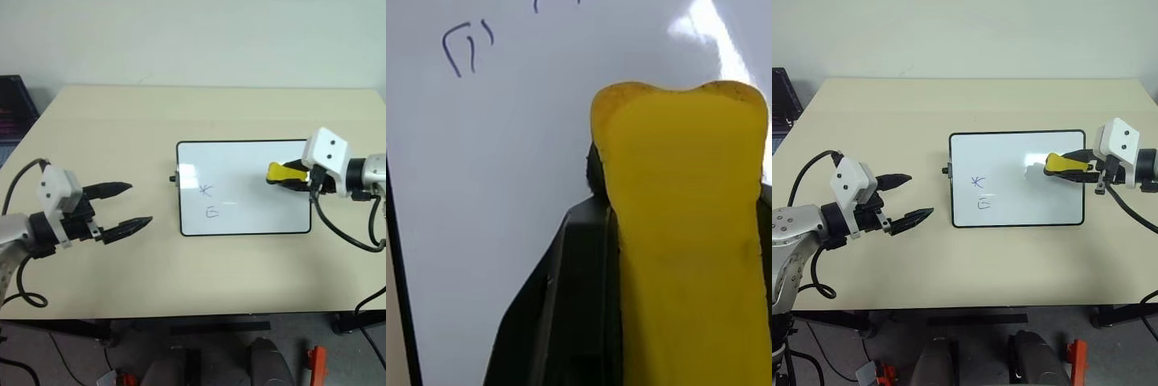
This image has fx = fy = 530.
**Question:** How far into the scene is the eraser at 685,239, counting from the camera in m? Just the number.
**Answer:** 0.084

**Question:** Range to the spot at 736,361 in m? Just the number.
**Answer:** 0.080

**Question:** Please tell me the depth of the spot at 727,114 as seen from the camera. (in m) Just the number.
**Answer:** 0.090

